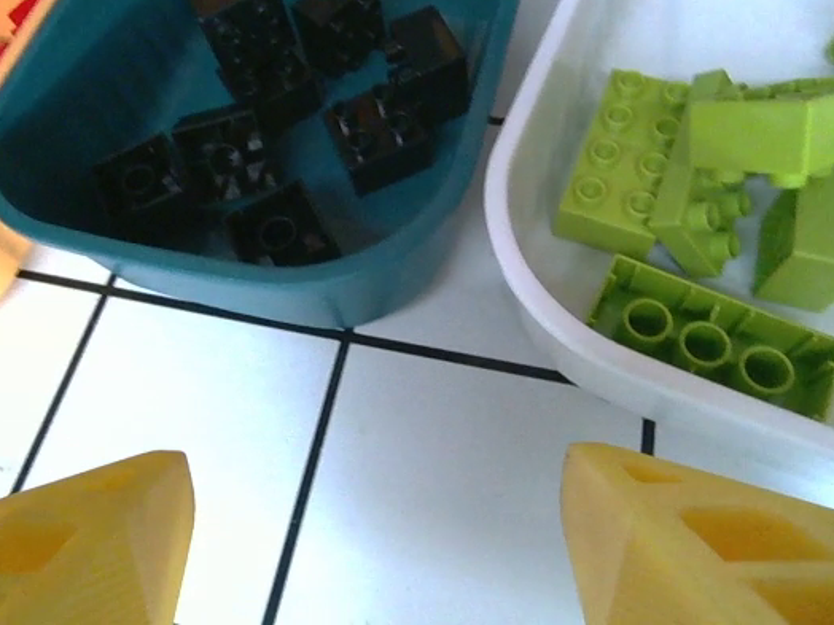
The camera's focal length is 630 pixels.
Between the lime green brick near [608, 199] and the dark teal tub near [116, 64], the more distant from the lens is the dark teal tub.
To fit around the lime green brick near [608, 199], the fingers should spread 3 cm.
